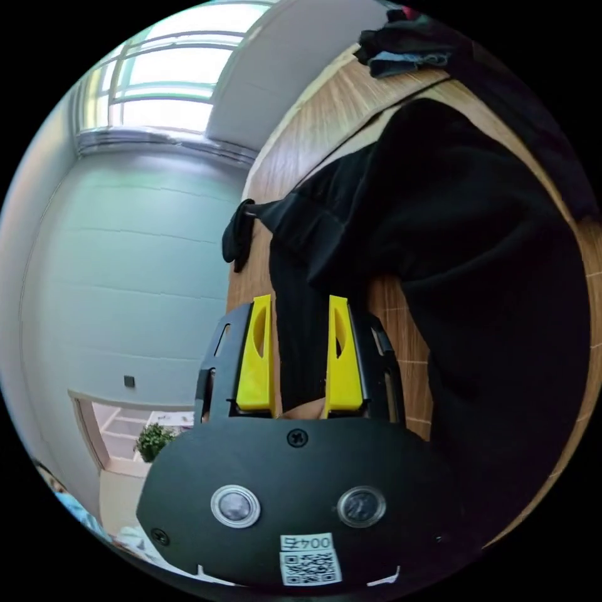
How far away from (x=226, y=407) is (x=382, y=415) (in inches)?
2.36

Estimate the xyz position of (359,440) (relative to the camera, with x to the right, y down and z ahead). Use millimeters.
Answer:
(17, 41, 43)

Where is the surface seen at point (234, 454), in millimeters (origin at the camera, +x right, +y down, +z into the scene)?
(-21, 44, 39)

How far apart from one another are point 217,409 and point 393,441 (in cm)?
6.3

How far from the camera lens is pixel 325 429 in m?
0.047

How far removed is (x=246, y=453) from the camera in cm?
4.0

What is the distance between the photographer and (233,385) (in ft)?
0.214

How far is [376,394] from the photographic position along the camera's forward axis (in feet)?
0.207

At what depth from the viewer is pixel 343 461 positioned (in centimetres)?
3.8

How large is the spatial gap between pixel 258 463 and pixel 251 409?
24mm

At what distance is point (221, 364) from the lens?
73 mm

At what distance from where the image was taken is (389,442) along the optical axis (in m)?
0.042

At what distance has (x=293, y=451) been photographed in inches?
1.62

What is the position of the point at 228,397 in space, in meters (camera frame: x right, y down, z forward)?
(-0.029, 0.035, 0.061)

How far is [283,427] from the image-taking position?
4.8cm
